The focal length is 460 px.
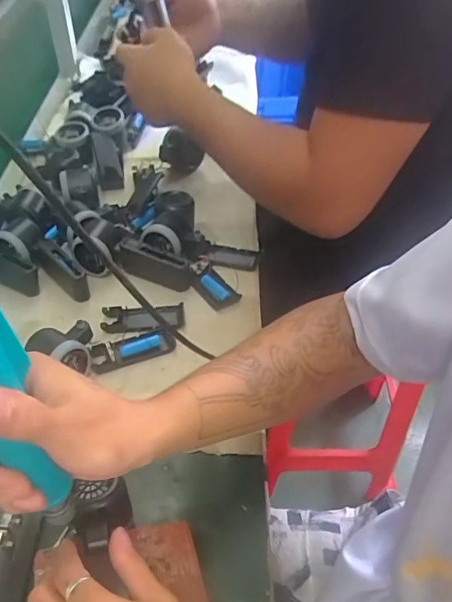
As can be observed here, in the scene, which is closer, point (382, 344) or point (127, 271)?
point (382, 344)

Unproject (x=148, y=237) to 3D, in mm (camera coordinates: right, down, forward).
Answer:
(-110, -68, 655)

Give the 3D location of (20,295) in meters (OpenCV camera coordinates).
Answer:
(-0.292, 0.002, 0.643)

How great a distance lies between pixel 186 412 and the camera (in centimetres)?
30.6

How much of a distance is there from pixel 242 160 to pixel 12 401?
1.762ft

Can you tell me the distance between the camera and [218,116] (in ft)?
2.28

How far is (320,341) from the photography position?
39.4 cm

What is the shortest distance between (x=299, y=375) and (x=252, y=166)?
364 mm

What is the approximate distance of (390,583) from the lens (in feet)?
1.37

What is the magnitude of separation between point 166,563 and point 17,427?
193 millimetres

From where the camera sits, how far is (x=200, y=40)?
0.88m

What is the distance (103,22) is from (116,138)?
0.79m

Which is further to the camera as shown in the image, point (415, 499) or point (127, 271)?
point (127, 271)

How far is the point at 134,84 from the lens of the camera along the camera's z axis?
0.70 m

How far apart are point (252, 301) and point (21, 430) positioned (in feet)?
1.49

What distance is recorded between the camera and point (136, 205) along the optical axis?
2.503 ft

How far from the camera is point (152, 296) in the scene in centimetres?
62.7

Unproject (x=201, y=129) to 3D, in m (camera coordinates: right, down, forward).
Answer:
(-0.043, -0.200, 0.704)

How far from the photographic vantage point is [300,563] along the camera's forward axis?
19.58 inches

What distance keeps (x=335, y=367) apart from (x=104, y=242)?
389 mm
